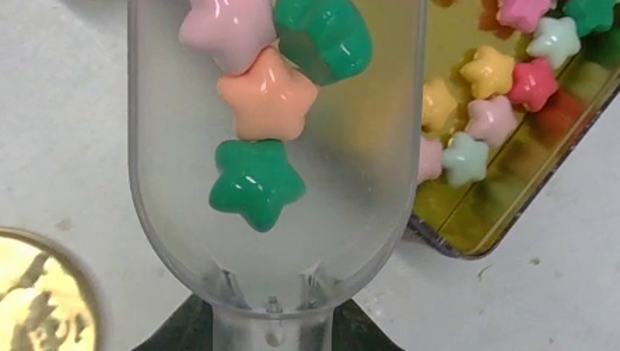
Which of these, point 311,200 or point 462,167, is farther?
point 462,167

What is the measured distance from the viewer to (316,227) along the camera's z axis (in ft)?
0.409

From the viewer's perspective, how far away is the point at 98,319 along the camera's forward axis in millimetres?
245

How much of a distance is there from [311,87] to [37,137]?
6.36 inches

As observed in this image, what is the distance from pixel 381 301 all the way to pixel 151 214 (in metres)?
0.176

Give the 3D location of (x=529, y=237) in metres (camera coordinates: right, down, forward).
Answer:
(0.108, 0.031, 0.302)

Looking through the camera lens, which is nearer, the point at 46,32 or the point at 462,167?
the point at 46,32

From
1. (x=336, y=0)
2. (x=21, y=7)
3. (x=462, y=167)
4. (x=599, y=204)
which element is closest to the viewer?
(x=336, y=0)

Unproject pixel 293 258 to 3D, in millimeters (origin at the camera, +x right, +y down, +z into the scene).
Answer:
(-4, 17, 124)

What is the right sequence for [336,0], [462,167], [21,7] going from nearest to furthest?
[336,0], [21,7], [462,167]

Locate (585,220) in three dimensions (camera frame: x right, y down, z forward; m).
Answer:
(0.139, 0.023, 0.310)

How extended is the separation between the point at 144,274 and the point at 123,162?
4.8 cm

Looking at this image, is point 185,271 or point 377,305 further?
point 377,305

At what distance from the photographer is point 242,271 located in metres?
0.123

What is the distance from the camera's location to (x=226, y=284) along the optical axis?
0.404ft

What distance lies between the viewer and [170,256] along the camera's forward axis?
0.409 ft

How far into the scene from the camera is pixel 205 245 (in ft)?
0.406

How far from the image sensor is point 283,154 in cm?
12.2

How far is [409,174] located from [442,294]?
0.174 m

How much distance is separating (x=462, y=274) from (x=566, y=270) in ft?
0.190

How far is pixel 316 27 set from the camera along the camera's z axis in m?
0.116

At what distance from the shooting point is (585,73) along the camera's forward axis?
286mm
